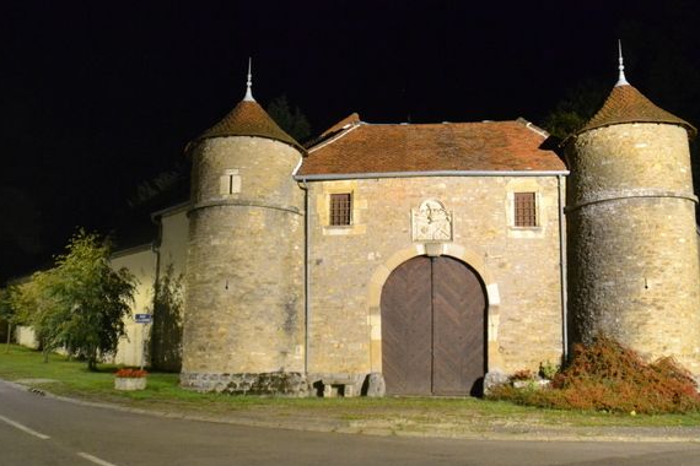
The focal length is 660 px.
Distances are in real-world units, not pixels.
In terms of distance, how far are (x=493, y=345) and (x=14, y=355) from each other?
2565 cm

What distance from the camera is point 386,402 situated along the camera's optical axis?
52.0 ft

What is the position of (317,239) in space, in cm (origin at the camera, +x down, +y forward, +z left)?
(20, 1915, 95)

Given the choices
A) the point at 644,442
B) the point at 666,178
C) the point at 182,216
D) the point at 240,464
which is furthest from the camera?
the point at 182,216

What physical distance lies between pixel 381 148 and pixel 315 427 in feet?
34.5

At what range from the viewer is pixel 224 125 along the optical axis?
1907cm

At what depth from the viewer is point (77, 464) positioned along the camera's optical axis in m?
8.00

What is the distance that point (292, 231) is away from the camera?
62.5 feet

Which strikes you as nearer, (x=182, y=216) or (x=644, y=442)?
(x=644, y=442)

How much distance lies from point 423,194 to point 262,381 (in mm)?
6859

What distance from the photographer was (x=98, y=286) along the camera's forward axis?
74.5ft

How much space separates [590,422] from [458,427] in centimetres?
263

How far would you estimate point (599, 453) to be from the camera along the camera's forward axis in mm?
9702

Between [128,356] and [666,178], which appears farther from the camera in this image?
[128,356]

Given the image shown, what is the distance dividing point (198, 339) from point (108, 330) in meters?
6.96

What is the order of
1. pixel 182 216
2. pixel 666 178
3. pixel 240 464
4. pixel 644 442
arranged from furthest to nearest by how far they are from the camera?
pixel 182 216, pixel 666 178, pixel 644 442, pixel 240 464

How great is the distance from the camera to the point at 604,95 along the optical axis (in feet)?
97.3

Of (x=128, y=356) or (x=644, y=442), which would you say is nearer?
(x=644, y=442)

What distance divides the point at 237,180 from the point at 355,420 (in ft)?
27.7

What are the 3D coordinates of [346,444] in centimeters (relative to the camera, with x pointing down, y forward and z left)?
(330, 1023, 5)

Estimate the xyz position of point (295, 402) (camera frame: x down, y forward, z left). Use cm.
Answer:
(403, 1555, 130)

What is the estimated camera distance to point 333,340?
1849 cm

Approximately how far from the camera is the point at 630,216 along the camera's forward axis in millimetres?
16761
